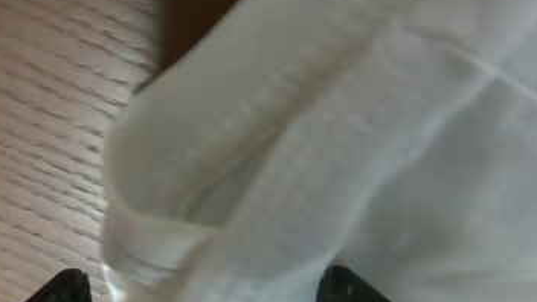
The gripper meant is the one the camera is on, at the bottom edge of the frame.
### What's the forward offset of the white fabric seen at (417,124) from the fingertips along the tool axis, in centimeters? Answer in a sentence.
Ignoring sideways offset, the white fabric seen at (417,124) is ahead of the fingertips along the approach axis by 1 cm.

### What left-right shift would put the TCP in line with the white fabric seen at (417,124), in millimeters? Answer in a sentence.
The off-center distance of the white fabric seen at (417,124) from the gripper centerline is 40 mm to the right.

